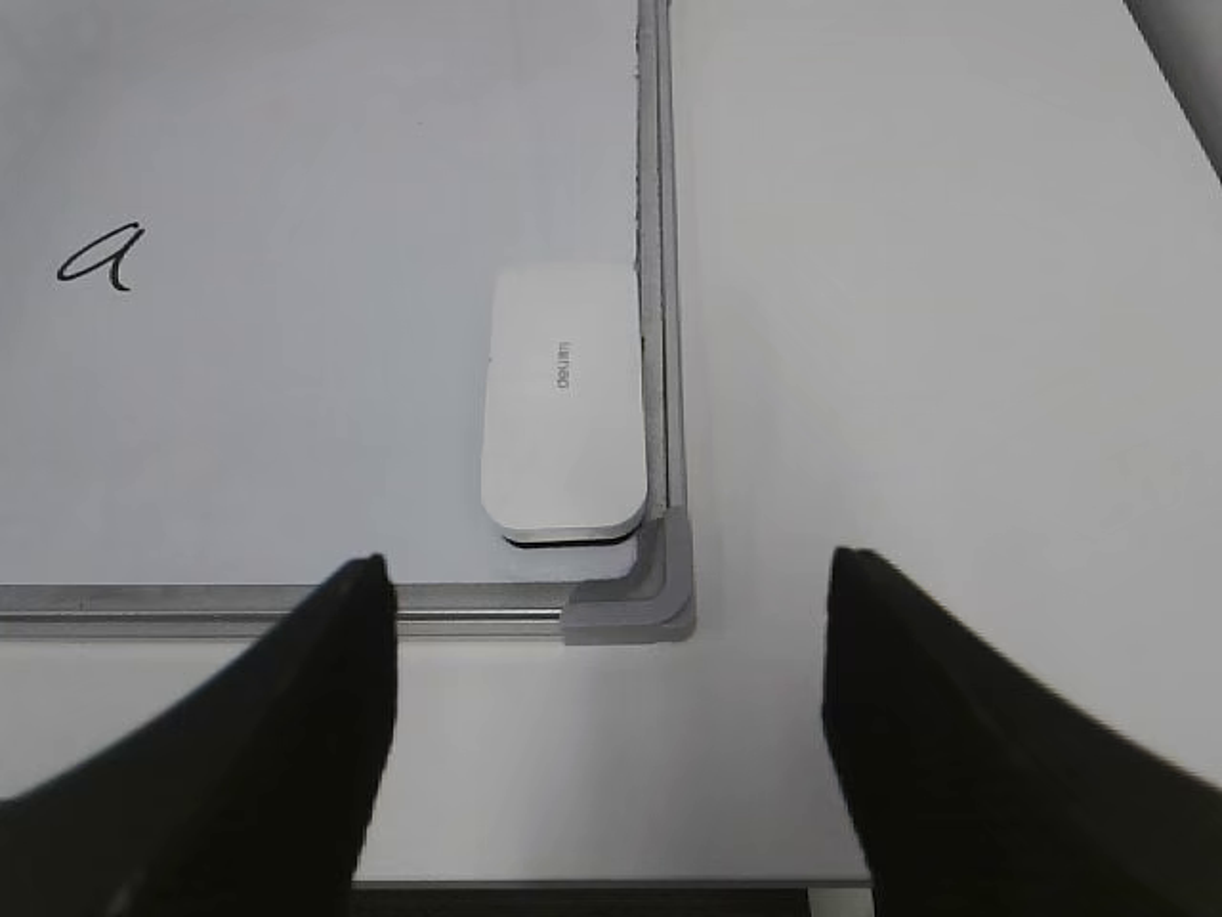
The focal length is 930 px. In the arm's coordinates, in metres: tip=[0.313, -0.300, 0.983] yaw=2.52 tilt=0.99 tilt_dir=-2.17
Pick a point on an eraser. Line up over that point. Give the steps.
Eraser: at (564, 402)
Spot straight below the gripper: (615, 860)
Error right in the image ≈ -0.017 m
Error up in the image ≈ 0.164 m
Image right, in the arm's axes = (cos(yaw), sin(yaw)) = (cos(2.52), sin(2.52)) = (-0.813, 0.582)
Image up, in the arm's axes = (-sin(yaw), cos(yaw)) = (-0.582, -0.813)
Move = error right * image right + error up * image up = -0.017 * (-0.813, 0.582) + 0.164 * (-0.582, -0.813) = (-0.082, -0.143) m
Target = tip + move = (0.313, -0.300) + (-0.082, -0.143) = (0.231, -0.443) m
Distance to move = sqrt((-0.082)^2 + (-0.143)^2) = 0.165 m
Lined up before moving (within 0.02 m)? 0.165 >= 0.02, so no
